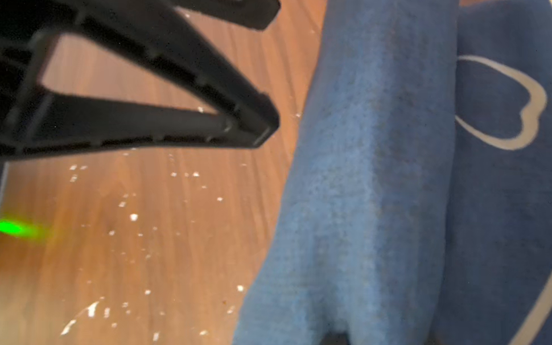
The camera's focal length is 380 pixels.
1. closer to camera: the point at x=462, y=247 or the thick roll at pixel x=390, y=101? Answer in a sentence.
Looking at the point at x=462, y=247 and the thick roll at pixel x=390, y=101, the camera sits closer to the thick roll at pixel x=390, y=101.
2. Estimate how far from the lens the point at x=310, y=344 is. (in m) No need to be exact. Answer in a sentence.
Seen from the camera, the point at x=310, y=344 lies at a depth of 0.11 metres.
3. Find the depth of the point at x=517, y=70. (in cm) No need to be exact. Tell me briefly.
The depth of the point at x=517, y=70 is 14 centimetres.
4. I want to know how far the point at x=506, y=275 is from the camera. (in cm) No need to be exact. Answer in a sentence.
The range from the camera to the point at x=506, y=275 is 12 centimetres.
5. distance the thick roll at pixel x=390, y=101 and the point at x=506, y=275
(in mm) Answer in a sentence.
In the real scene, the thick roll at pixel x=390, y=101 and the point at x=506, y=275 are separated by 71 millimetres, point to point.
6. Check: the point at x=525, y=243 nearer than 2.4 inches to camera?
No.
